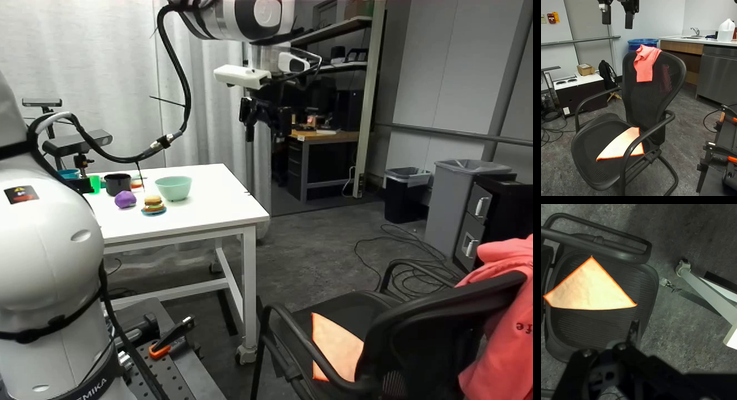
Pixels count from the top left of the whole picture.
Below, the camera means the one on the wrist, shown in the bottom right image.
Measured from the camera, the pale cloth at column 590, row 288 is eighty-two centimetres away.
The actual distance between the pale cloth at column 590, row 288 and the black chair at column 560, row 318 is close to twenty centimetres.
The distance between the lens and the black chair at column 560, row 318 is eighty-nine centimetres.
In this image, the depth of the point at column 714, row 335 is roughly one hundred forty-five centimetres.
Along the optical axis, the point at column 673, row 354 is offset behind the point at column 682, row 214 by thirty-two centimetres.
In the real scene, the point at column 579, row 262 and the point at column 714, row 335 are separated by one hundred ten centimetres, point to point.
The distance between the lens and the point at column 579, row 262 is eighty-one centimetres.
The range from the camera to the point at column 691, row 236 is one hundred twenty-one centimetres.
